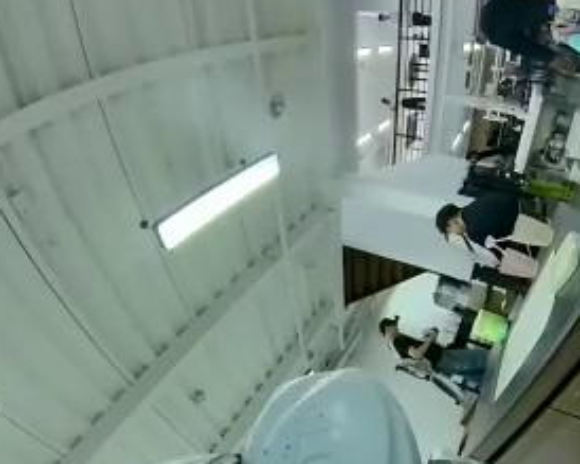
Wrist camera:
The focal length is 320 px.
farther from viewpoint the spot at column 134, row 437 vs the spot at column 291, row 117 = spot at column 291, row 117
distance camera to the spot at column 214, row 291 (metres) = 2.80
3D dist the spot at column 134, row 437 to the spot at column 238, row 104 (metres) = 2.81
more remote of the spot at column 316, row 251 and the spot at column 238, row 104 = spot at column 316, row 251
